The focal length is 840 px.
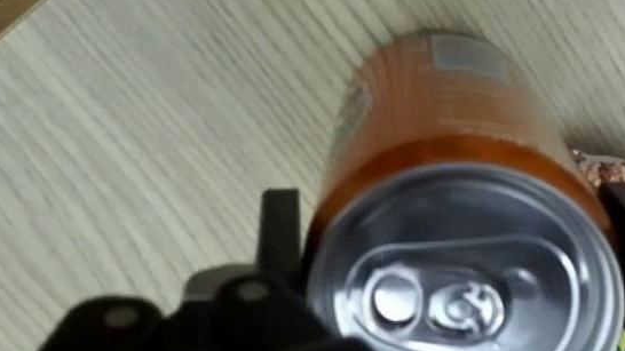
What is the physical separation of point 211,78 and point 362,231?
11.2cm

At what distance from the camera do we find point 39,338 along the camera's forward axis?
0.914 feet

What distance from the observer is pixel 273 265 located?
0.135 meters

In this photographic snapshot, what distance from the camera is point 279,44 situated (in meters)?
0.236

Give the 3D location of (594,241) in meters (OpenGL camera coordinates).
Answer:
(0.046, -0.011, -0.139)

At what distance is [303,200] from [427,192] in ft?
0.371

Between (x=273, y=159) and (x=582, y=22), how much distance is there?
0.094 m

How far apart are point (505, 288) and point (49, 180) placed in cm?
16.4

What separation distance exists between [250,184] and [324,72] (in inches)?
1.63

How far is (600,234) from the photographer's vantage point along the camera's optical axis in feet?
0.455

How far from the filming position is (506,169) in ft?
0.455

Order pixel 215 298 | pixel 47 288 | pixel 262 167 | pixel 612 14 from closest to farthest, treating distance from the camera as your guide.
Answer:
pixel 215 298 → pixel 612 14 → pixel 262 167 → pixel 47 288

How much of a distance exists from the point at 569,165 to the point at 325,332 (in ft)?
0.206

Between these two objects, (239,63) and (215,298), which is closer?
(215,298)

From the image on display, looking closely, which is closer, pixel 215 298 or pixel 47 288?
pixel 215 298

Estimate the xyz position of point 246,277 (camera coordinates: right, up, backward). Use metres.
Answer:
(-0.010, -0.015, -0.127)

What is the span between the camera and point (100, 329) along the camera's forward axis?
0.113 meters

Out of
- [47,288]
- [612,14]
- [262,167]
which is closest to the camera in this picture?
[612,14]

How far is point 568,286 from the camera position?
141 mm

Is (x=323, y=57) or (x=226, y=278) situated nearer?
(x=226, y=278)

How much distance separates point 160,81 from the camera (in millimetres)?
243

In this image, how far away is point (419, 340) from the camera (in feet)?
0.476

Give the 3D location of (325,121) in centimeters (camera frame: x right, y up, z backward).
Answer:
(0.4, 1.6, -24.3)
